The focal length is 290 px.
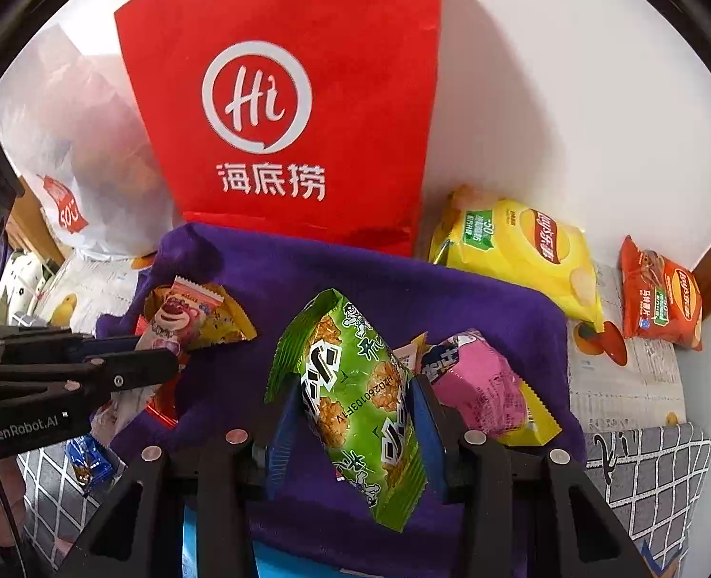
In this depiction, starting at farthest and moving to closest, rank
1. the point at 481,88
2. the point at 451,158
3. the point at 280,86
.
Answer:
the point at 451,158, the point at 481,88, the point at 280,86

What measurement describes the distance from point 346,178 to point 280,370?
0.431 ft

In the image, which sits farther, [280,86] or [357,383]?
[280,86]

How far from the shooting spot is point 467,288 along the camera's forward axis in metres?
0.21

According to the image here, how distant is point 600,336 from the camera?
8.50 inches

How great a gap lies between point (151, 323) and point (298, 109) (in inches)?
6.05

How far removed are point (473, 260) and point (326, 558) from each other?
0.738 feet

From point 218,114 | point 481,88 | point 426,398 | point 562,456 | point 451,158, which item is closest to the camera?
point 562,456

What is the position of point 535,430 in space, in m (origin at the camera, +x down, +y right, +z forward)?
(0.079, 0.104, 0.131)

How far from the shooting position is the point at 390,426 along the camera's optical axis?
0.09 m

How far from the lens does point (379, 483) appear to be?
0.271ft

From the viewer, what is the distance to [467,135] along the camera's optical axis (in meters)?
0.23

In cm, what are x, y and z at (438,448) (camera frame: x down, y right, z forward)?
(4.5, 2.4, 7.2)

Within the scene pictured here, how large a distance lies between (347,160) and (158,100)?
0.526 ft

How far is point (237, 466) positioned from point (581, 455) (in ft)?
0.59

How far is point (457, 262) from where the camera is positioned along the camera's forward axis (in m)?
0.23

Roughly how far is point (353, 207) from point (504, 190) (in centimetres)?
17.3

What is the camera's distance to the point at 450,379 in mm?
137

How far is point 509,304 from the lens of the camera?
0.669 feet

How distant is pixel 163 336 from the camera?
0.456 ft

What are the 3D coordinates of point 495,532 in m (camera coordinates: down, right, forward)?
(0.049, 0.029, 0.039)

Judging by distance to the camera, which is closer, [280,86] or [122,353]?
[122,353]

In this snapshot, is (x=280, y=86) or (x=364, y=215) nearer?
(x=280, y=86)
